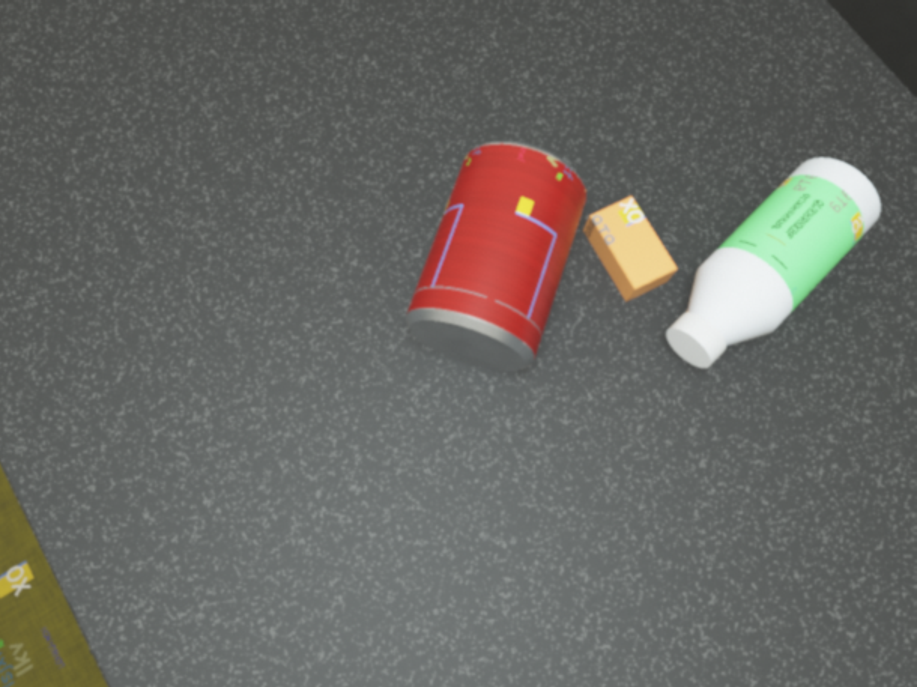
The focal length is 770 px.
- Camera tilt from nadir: 17°
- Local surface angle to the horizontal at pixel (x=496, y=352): 90°
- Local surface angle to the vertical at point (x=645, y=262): 90°
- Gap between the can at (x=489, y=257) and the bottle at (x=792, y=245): 0.067 m
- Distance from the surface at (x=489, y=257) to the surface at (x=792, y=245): 0.169 m
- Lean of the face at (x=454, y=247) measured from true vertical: 54°
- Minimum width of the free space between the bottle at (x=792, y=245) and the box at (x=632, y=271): 0.011 m
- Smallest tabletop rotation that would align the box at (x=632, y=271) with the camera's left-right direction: 63°
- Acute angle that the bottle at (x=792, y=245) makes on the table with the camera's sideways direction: 45°
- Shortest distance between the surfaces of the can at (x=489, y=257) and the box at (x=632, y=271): 0.008 m
